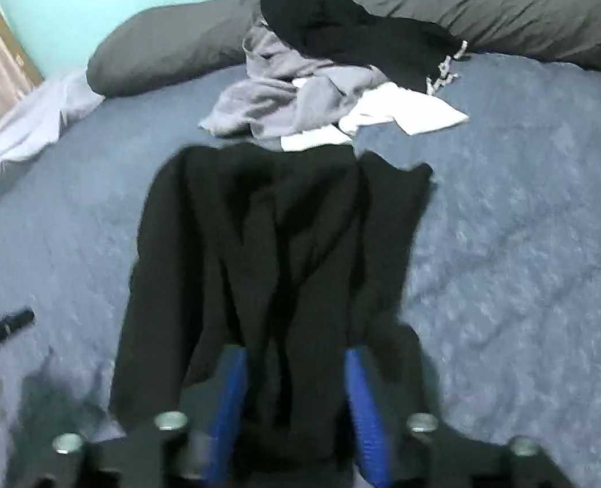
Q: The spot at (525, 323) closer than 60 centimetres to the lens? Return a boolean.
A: true
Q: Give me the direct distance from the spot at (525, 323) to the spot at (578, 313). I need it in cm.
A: about 6.2 centimetres
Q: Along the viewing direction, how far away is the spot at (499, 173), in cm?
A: about 40.2 centimetres
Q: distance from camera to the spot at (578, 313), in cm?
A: about 25.6 centimetres
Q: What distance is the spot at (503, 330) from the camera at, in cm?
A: about 27.3 centimetres
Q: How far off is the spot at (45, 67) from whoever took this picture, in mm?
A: about 1412 millimetres
